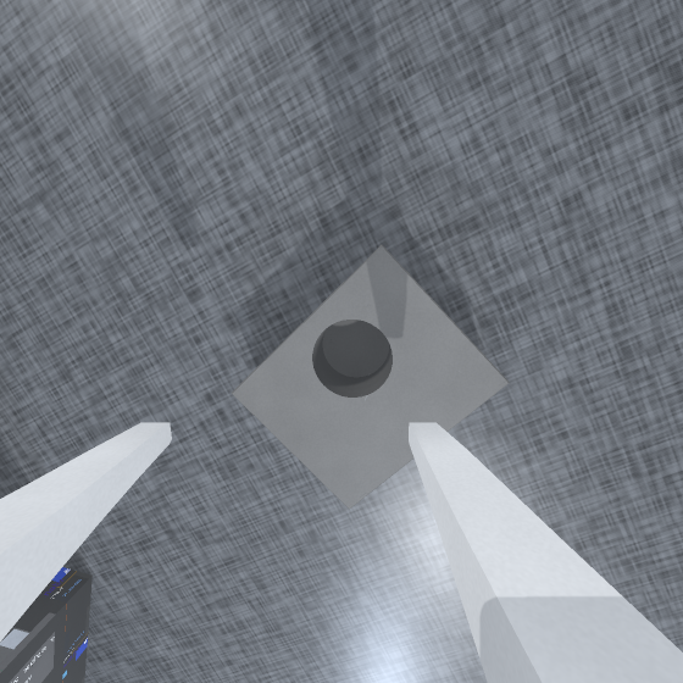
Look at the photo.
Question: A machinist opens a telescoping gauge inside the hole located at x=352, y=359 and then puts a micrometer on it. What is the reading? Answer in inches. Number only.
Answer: 1.2

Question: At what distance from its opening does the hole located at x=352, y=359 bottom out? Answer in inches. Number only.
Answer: 1.0

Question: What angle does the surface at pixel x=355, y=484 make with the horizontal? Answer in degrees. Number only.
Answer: 0

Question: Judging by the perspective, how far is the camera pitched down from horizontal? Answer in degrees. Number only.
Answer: 78

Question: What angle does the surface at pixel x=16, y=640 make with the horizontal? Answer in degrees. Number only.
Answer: 90

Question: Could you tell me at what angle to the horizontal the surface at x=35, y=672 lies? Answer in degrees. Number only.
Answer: 90

